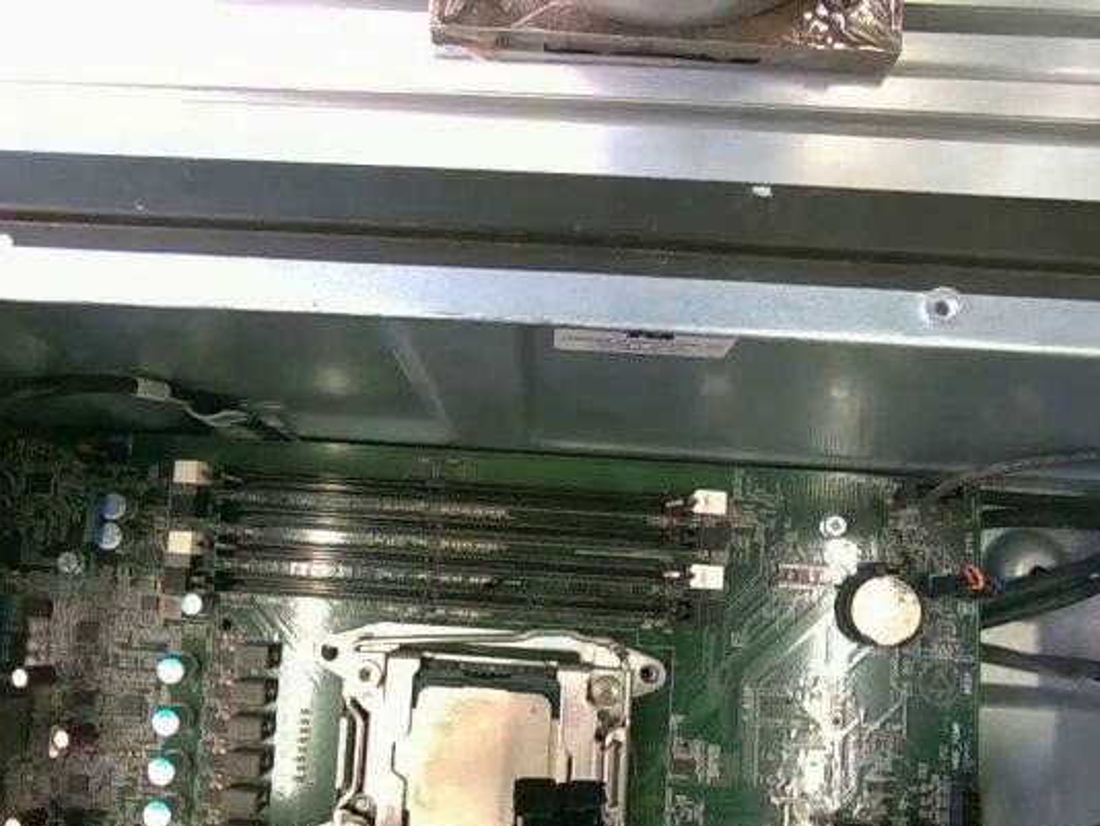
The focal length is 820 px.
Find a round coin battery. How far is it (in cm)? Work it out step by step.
Pixel: (876, 606)
Endpoints: (837, 608), (923, 608)
Apparent size = 923 - 837 = 86 px
Physical size ~ 2.4 cm
Depth = focal length * physical size / apparent size = 820 * 2.4 / 86 = 22.9 cm
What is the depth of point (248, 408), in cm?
22.4
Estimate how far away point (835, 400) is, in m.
0.170
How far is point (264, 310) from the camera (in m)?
0.099
